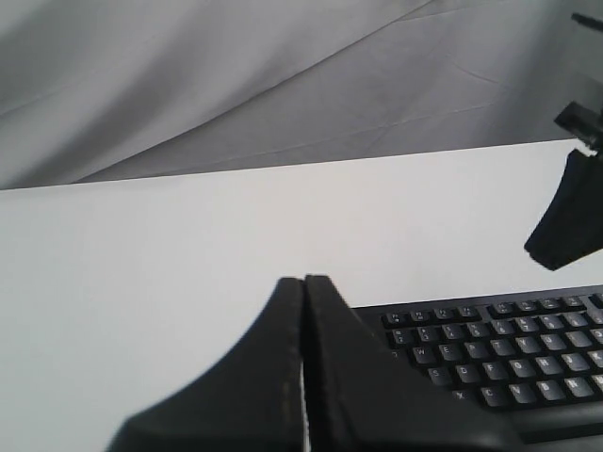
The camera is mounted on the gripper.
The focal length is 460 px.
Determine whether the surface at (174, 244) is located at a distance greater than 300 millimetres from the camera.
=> Yep.
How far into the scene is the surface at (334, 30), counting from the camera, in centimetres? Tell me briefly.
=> The surface at (334, 30) lies at roughly 89.8 centimetres from the camera.
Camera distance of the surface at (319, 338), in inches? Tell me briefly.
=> The z-distance from the camera to the surface at (319, 338) is 3.3 inches.
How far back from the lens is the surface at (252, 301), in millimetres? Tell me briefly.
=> In camera coordinates, the surface at (252, 301) has a depth of 416 millimetres.
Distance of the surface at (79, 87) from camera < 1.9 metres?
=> Yep.
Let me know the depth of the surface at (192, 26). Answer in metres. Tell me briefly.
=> Measured from the camera, the surface at (192, 26) is 0.836 metres away.
